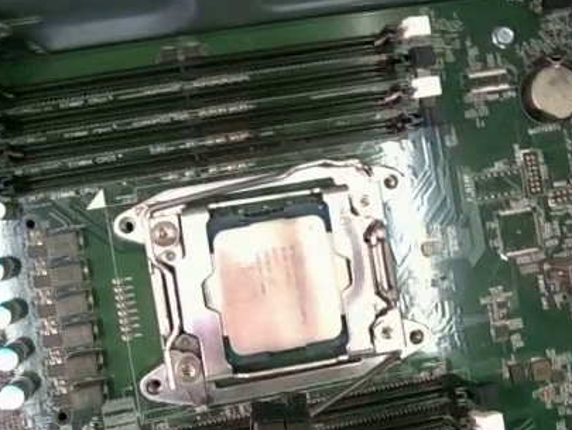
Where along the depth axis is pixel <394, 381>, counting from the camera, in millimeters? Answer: 204 millimeters.
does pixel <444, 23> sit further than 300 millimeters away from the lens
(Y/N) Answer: N.
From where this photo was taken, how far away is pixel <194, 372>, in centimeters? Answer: 18.7 centimeters.
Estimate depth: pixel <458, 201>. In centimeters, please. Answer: 20.9 centimeters.
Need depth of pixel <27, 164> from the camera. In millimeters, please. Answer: 183 millimeters.
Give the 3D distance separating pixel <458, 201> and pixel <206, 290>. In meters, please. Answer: 0.097 meters.
